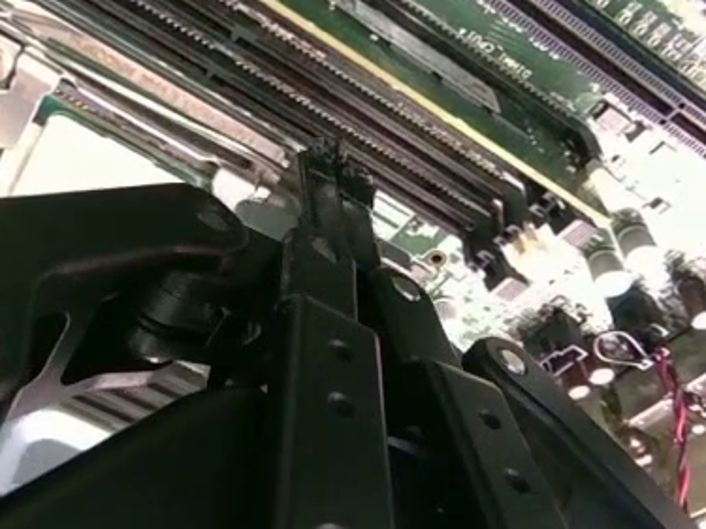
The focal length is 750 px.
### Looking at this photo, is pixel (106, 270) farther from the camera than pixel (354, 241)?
No.

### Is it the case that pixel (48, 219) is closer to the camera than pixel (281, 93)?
Yes.

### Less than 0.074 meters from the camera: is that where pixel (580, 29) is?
No.

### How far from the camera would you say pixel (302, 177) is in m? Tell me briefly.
0.149 meters.

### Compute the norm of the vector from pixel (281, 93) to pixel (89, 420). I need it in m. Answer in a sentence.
They're about 0.134 meters apart.

